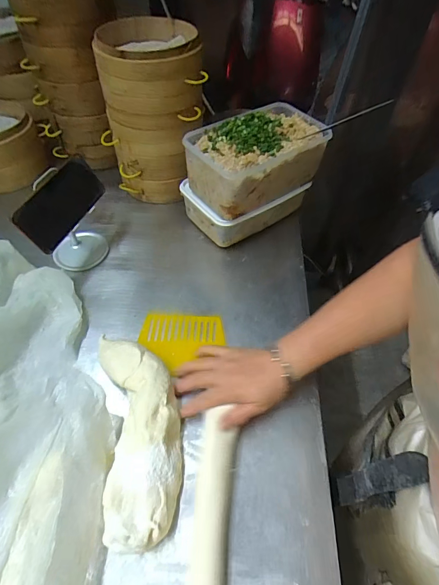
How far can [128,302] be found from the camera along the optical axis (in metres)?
0.564

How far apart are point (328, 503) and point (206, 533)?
0.147 meters

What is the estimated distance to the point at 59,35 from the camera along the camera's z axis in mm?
595

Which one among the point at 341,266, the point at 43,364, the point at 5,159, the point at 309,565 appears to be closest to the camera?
the point at 309,565

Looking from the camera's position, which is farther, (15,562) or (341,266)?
(341,266)

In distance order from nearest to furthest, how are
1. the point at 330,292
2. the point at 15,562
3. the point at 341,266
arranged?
1. the point at 15,562
2. the point at 330,292
3. the point at 341,266

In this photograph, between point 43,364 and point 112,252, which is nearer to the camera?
point 43,364

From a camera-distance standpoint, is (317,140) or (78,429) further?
(317,140)

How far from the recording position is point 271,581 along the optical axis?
355mm

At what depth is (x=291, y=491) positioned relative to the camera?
0.405 metres

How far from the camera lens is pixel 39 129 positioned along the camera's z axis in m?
0.747

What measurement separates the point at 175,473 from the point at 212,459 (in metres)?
0.045

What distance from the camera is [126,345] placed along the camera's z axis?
1.523 feet

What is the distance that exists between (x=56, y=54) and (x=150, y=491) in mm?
734

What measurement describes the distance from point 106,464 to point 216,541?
14.5 centimetres

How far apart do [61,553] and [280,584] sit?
0.221m

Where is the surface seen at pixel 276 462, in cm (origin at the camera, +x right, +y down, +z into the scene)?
(7.1, 21.0, 42.3)

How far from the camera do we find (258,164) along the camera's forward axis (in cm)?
52.7

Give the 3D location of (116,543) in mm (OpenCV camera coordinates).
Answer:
(-107, 260, 354)

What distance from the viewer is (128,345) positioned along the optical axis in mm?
465

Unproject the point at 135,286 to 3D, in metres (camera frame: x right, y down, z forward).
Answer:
(-0.143, -0.010, 0.583)

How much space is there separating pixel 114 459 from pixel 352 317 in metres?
0.321

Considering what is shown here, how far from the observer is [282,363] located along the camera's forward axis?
42.6cm
